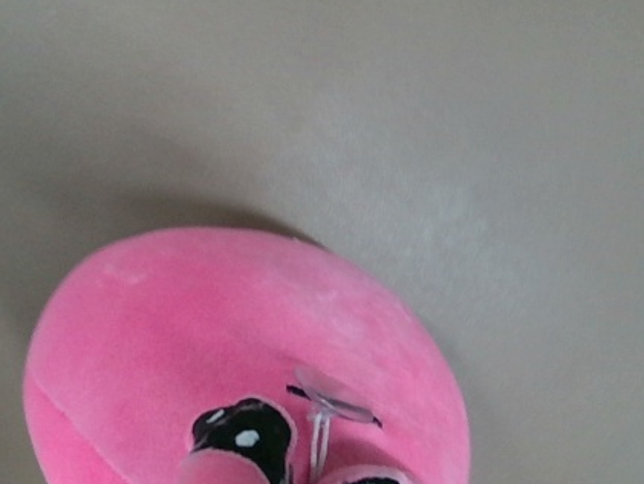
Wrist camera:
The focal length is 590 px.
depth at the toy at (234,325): 24.7 cm.
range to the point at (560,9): 30.0 cm.
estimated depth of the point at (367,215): 30.3 cm.
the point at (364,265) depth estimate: 30.6 cm.
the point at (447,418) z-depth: 29.2 cm.
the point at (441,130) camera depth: 30.2 cm.
